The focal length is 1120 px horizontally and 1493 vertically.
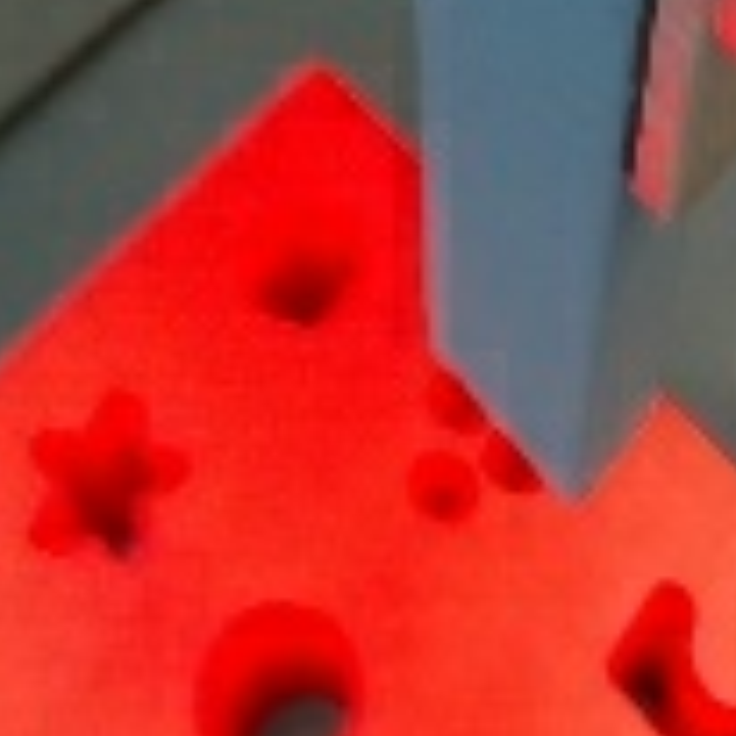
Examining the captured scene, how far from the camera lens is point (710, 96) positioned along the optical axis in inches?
4.80

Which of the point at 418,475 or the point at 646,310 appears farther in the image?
the point at 418,475

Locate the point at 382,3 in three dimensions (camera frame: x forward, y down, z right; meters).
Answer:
(0.427, -0.106, 0.006)

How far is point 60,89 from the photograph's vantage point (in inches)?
16.50

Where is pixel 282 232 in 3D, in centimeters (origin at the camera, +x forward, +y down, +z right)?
(33.8, -3.1, -2.5)

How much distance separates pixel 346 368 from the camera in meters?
0.31

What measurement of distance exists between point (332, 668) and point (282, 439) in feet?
0.15

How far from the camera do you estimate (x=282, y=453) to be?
0.30 m

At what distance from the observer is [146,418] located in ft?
1.01

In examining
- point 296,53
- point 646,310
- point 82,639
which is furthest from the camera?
point 296,53

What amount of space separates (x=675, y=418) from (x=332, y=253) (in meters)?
0.11

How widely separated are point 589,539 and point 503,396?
10.7 cm

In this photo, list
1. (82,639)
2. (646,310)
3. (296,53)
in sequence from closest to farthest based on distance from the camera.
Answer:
(646,310) → (82,639) → (296,53)

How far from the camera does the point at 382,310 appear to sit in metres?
0.32

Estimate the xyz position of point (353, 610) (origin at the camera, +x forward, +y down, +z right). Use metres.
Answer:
(0.281, 0.044, -0.003)

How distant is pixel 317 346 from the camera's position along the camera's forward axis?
31.2cm

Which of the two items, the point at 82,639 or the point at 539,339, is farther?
the point at 82,639

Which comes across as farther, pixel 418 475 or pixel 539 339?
pixel 418 475

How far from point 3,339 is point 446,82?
0.26 meters

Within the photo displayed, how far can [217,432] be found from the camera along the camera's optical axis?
303mm

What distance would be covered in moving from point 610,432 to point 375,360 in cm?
13.4

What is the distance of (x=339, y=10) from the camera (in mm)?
427

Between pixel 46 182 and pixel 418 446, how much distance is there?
0.18m
